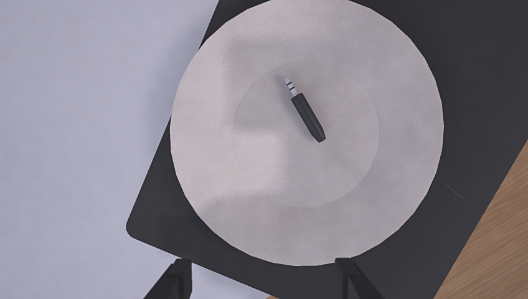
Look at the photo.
Q: Estimate depth: the plug. Answer in cm. Roughly is fine.
A: 24 centimetres.
Q: Looking through the wrist camera, do I go up or down to face the plug head-on?
A: Up.
Q: can u tell if the plug is left or right of gripper
A: Right.
Q: Left or right: which way must the jaws travel to line up with the point at (315, 157)?
A: Right.
Q: distance left right from fingers to the point at (411, 0), in cm? Roughly is fine.
A: Right 10 centimetres.
